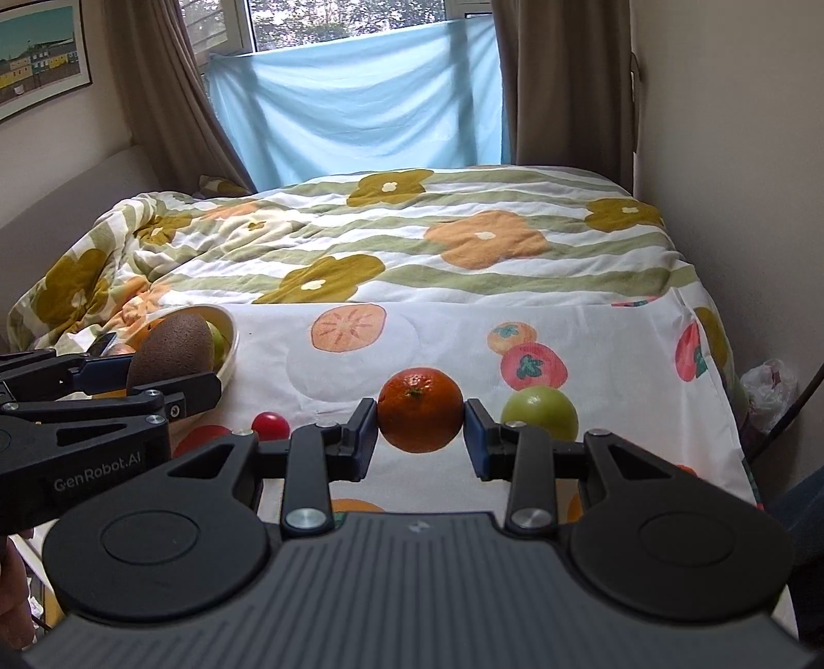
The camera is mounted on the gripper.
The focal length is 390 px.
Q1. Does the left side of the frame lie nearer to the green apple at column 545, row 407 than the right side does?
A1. no

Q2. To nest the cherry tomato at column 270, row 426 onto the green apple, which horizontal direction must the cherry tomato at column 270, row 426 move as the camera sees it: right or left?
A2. right

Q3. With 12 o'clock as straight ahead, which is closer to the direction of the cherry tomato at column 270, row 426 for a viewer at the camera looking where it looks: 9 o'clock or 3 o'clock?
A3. 9 o'clock

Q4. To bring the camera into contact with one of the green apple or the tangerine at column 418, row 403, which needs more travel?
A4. the green apple

